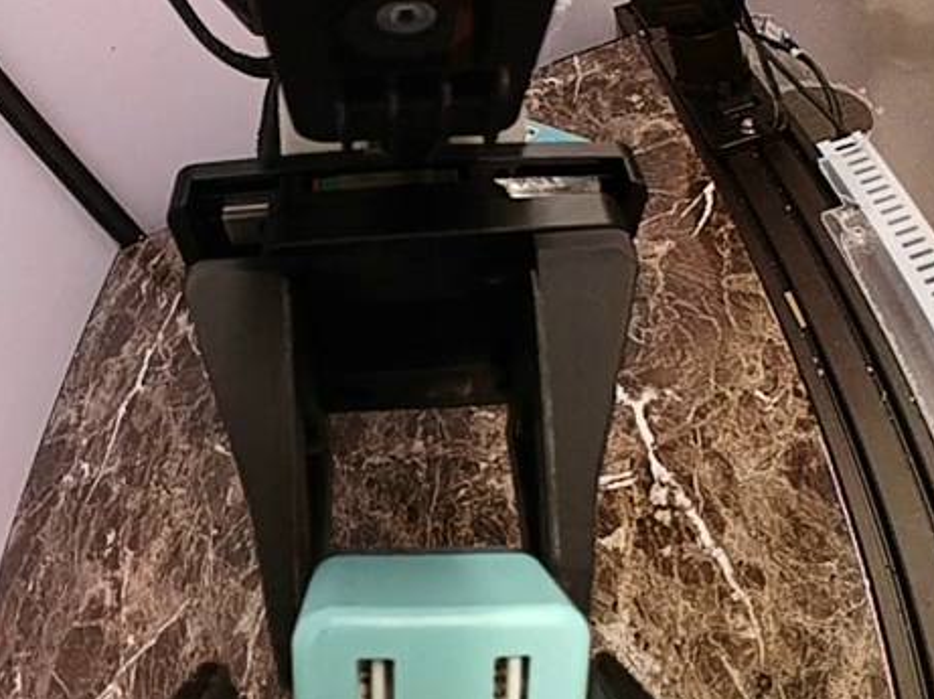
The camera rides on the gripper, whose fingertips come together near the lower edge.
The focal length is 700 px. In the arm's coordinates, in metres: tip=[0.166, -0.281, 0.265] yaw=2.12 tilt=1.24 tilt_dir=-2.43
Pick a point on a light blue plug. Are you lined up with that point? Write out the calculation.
Light blue plug: at (438, 665)
Spot straight below the gripper: (409, 693)
Offset right in the image ≈ 0.009 m
Offset up in the image ≈ 0.000 m
Image right, in the arm's axes = (cos(yaw), sin(yaw)) = (cos(2.12), sin(2.12)) = (-0.522, 0.853)
Image up, in the arm's axes = (-sin(yaw), cos(yaw)) = (-0.853, -0.522)
Move = offset right · image right + offset up · image up = 0.009 · (-0.522, 0.853) + 0.000 · (-0.853, -0.522) = (-0.005, 0.008) m
New position = tip + move = (0.166, -0.281) + (-0.005, 0.008) = (0.161, -0.273) m
Length of the move = √((-0.005)² + 0.008²) = 0.009 m
Lined up (within 0.02 m)? 0.009 < 0.02, so yes
